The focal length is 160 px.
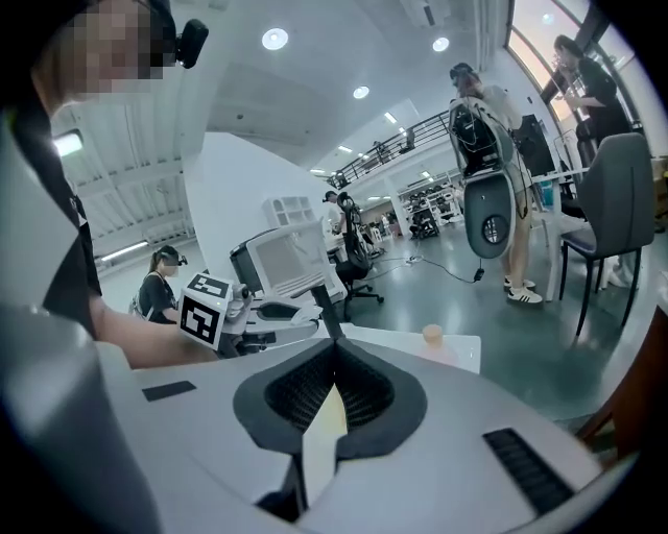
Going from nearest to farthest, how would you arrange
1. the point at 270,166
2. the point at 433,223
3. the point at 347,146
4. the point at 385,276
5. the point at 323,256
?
1. the point at 323,256
2. the point at 385,276
3. the point at 270,166
4. the point at 433,223
5. the point at 347,146

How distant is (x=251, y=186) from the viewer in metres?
2.563

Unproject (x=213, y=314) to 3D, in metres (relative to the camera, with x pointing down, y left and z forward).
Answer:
(0.062, 0.144, 0.155)

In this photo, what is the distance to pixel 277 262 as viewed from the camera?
86.8 centimetres

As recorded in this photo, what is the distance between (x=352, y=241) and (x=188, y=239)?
4.838m

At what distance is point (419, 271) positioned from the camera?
6.274 ft

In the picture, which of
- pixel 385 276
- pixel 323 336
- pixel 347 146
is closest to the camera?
pixel 323 336

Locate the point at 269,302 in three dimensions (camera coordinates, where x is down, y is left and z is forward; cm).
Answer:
(6.9, 10.9, 24.8)

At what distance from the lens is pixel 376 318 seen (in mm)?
1300

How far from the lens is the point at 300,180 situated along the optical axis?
138.63 inches

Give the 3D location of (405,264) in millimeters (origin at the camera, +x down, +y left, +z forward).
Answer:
(40, -1126, 2408)

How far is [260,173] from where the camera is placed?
276.6cm

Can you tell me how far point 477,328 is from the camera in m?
0.714

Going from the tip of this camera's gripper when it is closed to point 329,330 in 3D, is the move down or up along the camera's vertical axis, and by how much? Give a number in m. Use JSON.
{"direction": "down", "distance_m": 0.141}

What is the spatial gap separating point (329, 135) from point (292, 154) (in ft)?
6.162

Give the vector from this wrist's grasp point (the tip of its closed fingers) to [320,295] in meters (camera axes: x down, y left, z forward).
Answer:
(0.038, 0.031, 0.310)

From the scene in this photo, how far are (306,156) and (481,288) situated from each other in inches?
325.27

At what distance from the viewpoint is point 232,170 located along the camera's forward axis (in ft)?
7.545

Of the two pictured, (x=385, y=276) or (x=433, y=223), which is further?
(x=433, y=223)

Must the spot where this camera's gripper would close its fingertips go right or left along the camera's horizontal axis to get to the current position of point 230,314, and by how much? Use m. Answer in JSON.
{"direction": "left", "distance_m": 0.131}

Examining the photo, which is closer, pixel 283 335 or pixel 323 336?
pixel 283 335

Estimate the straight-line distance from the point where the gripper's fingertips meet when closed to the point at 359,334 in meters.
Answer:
0.362

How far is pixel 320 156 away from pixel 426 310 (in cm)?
818.7

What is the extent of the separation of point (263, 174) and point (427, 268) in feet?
11.086

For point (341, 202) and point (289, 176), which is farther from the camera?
point (289, 176)

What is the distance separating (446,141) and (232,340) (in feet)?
20.971

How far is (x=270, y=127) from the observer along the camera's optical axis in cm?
459.4
